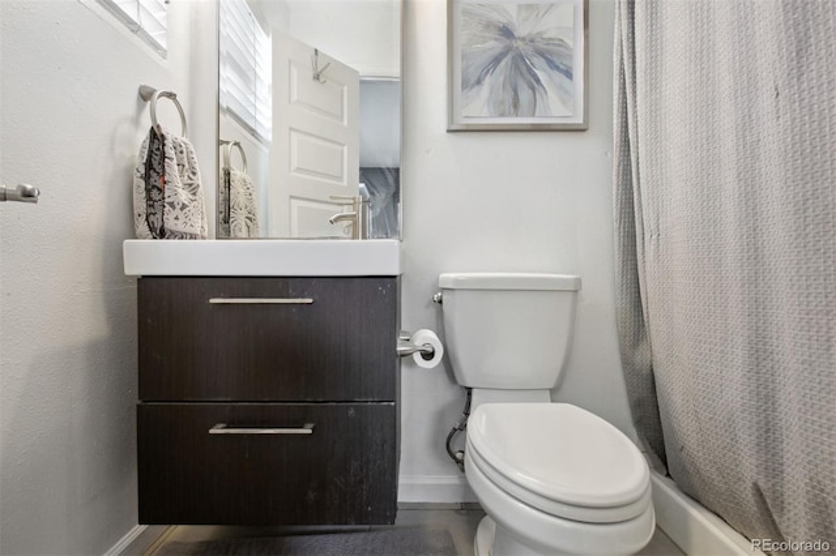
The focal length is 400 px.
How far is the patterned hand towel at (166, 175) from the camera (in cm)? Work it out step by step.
Endpoints: (152, 126), (152, 239)
Real size: about 27.6 cm
Apparent size = 239 - 126 = 113 px
Depth = focal length * real size / apparent size = 400 * 27.6 / 113 = 97.7 cm
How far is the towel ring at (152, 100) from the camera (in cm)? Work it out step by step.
Endpoints: (139, 85), (186, 137)
Real size: about 18.1 cm
Apparent size = sqrt((186 - 139)^2 + (137 - 85)^2) = 70 px
Depth = focal length * real size / apparent size = 400 * 18.1 / 70 = 103.4 cm
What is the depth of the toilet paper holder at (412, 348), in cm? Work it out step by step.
Endpoints: (396, 348), (433, 348)
Real size: about 10.5 cm
Apparent size = 433 - 396 = 37 px
Depth = focal length * real size / apparent size = 400 * 10.5 / 37 = 113.5 cm
